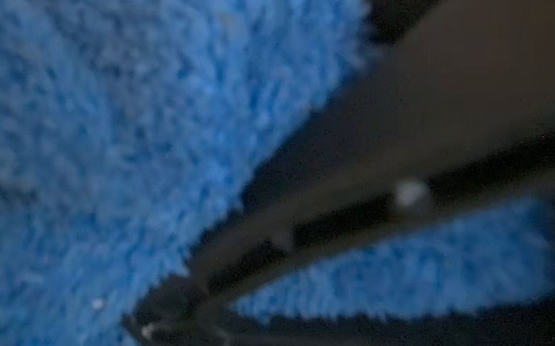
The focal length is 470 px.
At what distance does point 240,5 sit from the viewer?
53mm

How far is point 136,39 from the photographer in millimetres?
51

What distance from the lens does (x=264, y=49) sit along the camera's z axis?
0.056 metres

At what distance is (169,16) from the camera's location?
51 mm

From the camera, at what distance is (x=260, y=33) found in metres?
0.056

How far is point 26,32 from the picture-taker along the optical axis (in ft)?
0.156

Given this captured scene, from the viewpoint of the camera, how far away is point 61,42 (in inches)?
1.95

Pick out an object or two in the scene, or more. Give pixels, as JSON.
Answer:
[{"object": "blue rag", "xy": [58, 139]}]

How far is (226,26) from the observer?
0.053 metres
